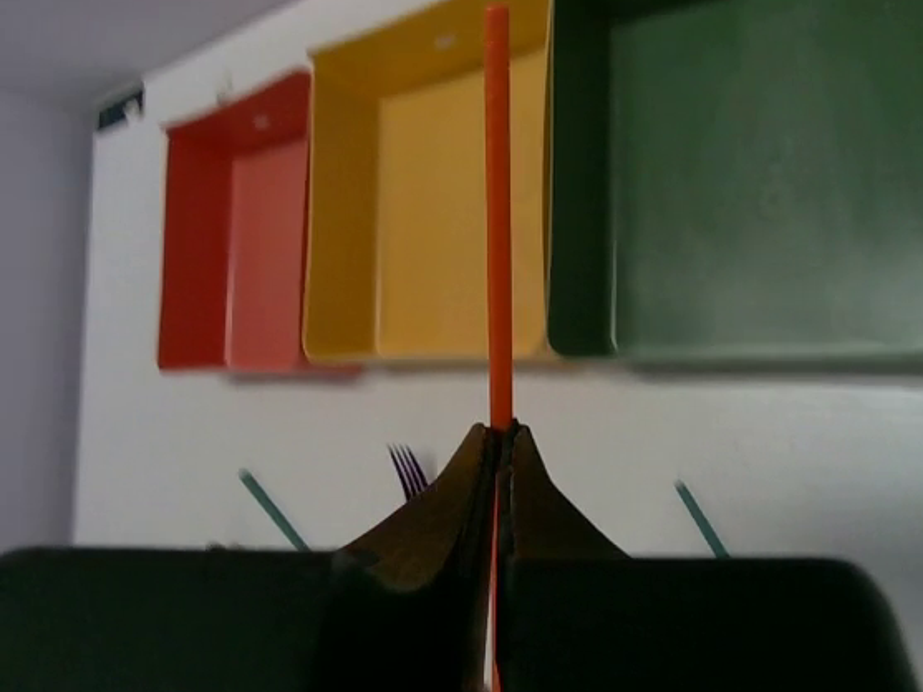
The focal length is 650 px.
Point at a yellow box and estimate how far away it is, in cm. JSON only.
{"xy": [395, 259], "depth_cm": 44.8}
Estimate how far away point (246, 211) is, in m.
0.56
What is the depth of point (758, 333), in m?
0.31
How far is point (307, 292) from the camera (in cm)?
40.7
